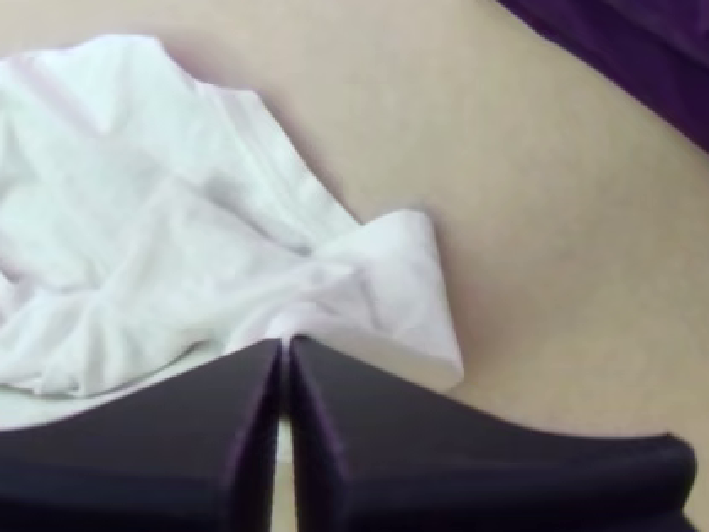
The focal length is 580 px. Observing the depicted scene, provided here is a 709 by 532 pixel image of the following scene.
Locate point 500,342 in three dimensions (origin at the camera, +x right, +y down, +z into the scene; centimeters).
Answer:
(6.0, 3.2, 23.3)

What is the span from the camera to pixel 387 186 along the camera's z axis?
0.254 meters

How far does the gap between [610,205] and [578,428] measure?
9.3 cm

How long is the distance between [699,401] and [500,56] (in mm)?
177

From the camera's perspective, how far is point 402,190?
25.2 centimetres

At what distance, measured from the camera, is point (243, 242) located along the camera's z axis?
252 millimetres

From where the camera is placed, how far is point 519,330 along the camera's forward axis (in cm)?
23.2

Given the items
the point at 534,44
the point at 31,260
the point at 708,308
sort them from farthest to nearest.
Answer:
the point at 31,260 → the point at 534,44 → the point at 708,308

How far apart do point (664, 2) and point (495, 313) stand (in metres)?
0.144

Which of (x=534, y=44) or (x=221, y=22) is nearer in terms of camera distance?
(x=534, y=44)

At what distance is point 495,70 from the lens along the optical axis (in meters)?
0.250

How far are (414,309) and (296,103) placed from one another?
11.8 centimetres

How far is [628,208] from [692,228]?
31mm

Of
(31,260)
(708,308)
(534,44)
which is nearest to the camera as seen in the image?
(708,308)

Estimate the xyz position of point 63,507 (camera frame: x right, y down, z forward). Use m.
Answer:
(-0.020, 0.018, 0.036)

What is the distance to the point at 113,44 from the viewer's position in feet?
0.908

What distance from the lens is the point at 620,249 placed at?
0.741 ft

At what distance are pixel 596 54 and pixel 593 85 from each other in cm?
1.5

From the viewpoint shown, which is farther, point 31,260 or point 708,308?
point 31,260

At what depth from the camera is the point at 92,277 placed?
0.268 metres

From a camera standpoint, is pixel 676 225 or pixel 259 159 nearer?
pixel 676 225

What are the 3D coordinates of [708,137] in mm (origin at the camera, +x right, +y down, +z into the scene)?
(151, -49, 208)

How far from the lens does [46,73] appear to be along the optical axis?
28.6 cm
